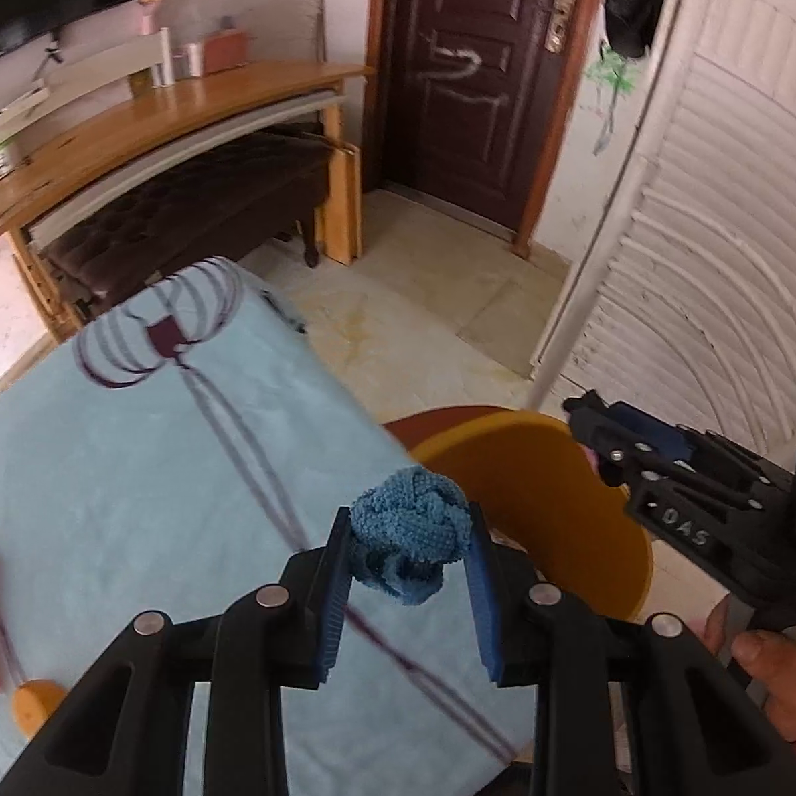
[request] Measure the width of the blue knitted cloth ball from the image.
[reply] 3.8 cm.
[request] Can you see the yellow bin?
[reply] Yes.
[request] At which pixel can you see a light blue cloth, and how far away, in cm?
[reply] (137, 464), 20.1 cm
